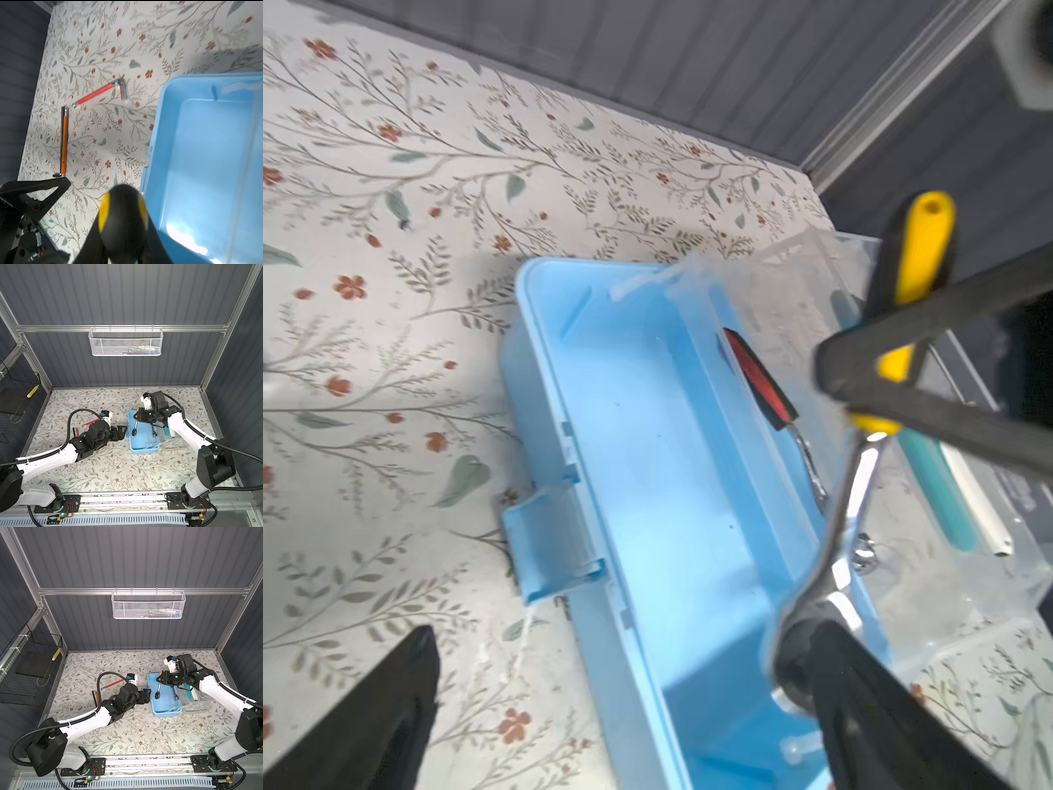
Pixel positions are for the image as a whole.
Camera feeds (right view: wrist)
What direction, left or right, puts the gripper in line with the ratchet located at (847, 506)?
Right
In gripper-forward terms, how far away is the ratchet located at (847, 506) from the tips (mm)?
~45 millimeters
